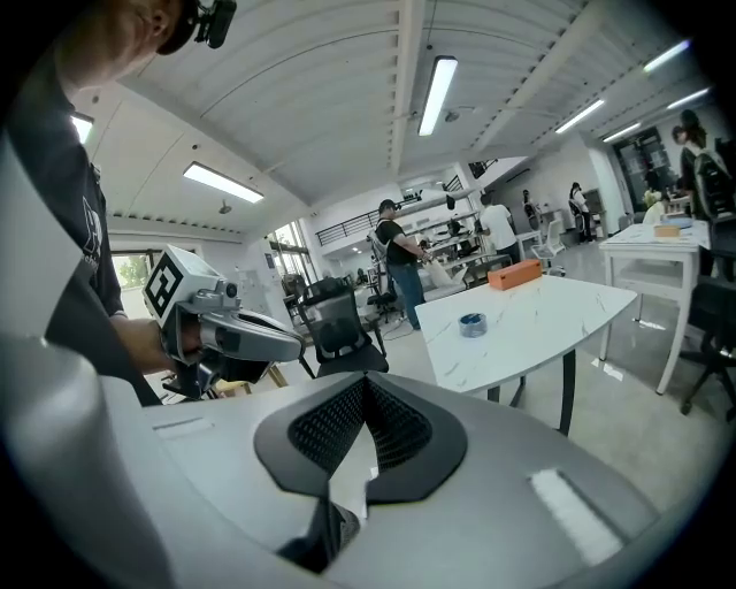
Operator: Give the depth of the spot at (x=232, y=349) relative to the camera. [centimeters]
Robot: About 13.8 centimeters.
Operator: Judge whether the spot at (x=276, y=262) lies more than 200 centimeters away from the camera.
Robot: Yes.
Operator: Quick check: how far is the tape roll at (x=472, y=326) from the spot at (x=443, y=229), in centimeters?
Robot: About 319.1 centimeters.
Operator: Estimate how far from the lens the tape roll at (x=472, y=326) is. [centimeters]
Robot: About 48.1 centimeters.
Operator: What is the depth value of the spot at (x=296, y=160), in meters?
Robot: About 2.112 meters.
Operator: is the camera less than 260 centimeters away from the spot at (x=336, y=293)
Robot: Yes.
